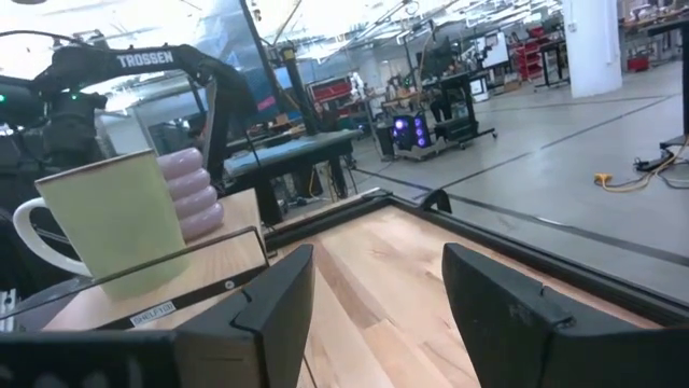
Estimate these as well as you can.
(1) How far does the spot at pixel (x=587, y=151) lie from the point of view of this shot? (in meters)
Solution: 3.27 metres.
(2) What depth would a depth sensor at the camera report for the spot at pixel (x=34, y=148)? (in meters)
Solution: 0.51 metres.
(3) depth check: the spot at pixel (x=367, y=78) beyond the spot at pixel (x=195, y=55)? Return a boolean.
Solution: True
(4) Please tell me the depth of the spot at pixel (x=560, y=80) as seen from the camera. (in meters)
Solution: 6.08 metres.
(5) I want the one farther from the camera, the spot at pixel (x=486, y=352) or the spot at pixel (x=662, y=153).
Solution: The spot at pixel (x=662, y=153).
